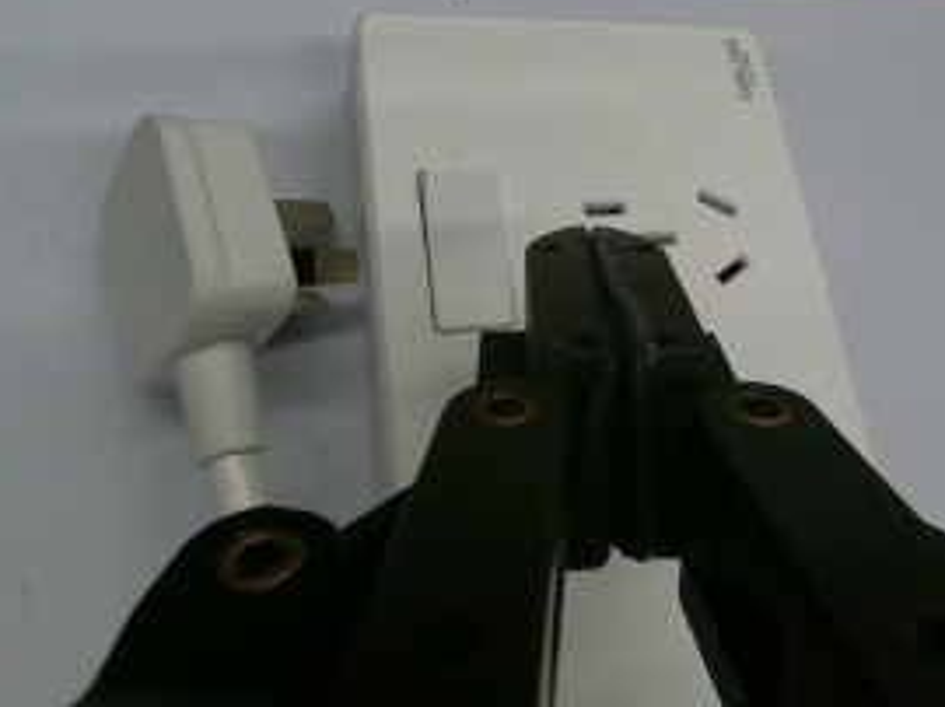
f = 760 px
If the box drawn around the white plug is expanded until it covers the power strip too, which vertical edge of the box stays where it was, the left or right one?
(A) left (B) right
A
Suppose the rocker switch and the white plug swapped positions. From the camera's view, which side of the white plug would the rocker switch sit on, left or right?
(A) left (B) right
A
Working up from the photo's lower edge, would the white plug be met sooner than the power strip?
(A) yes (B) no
A
